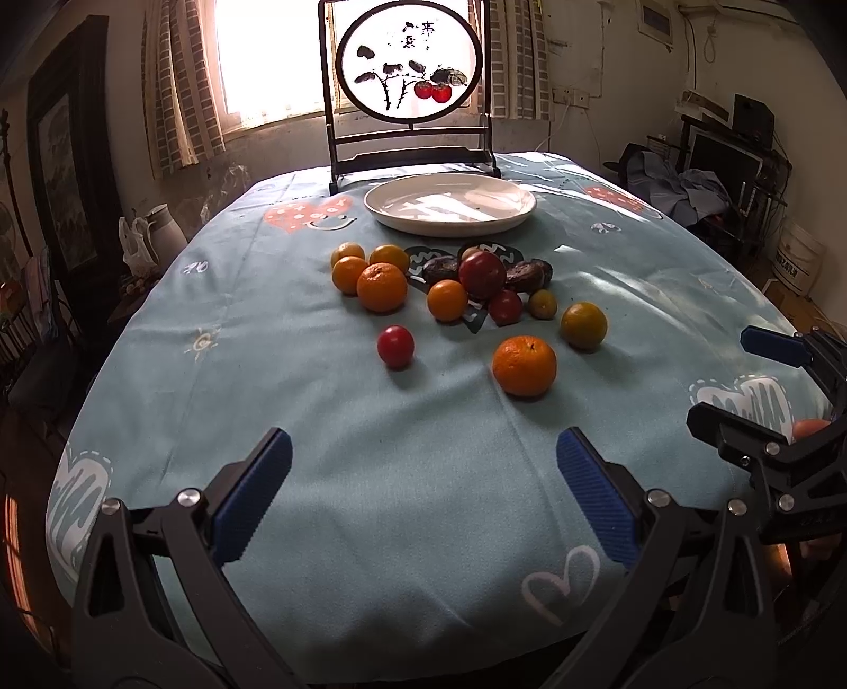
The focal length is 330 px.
If the robot clears objects from right to left in the image, which does it pick first, the yellow-green citrus seen at <584, 325> or the white jug seen at <154, 228>? Return JSON.
Answer:
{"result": "the yellow-green citrus"}
Suppose we store range-from-camera for the white jug seen at <154, 228> and the dark framed round screen seen at <411, 59>. Which gets the minimum of the two ranges, the dark framed round screen seen at <411, 59> or the white jug seen at <154, 228>? Return JSON.
Answer:
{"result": "the dark framed round screen"}
Measuring sideways from the white jug seen at <154, 228>, which edge of the frame, left or right, could a ruler reach in the shortest distance? Return JSON.
Answer:
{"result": "left"}
